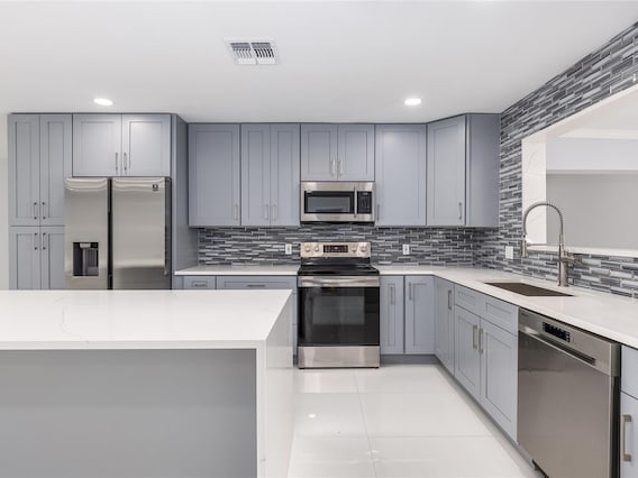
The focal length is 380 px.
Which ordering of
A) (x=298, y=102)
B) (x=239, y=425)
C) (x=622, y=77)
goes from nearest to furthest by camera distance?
(x=239, y=425) → (x=622, y=77) → (x=298, y=102)

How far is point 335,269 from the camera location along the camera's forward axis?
11.9 ft

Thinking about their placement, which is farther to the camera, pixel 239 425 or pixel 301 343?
pixel 301 343

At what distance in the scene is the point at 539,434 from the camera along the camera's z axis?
1.82m

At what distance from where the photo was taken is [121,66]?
2468 mm

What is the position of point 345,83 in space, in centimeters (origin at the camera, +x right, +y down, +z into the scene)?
(19, -110, 272)

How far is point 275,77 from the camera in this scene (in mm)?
2616

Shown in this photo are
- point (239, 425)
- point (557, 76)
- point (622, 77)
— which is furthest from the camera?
point (557, 76)

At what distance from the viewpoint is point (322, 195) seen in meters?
3.72

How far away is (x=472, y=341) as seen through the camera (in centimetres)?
264

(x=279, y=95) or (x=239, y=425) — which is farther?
(x=279, y=95)

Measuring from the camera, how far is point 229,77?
262cm

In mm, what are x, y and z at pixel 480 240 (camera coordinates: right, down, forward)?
(1641, 18, 3904)

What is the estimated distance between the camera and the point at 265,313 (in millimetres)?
1561

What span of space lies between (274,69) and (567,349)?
222 cm

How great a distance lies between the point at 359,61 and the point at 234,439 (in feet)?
7.02

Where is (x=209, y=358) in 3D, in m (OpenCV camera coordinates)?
(-0.41, 0.45, 1.46)

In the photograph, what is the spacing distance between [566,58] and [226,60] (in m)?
2.06

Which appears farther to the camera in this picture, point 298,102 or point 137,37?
point 298,102

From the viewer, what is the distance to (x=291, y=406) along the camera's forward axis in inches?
85.0

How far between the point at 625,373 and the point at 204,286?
298cm

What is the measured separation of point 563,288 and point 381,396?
1.44 meters

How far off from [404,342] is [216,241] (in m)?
2.17
